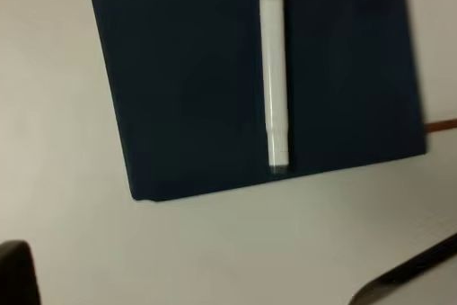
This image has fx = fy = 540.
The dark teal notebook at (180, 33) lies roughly 280 mm from the fingertips.
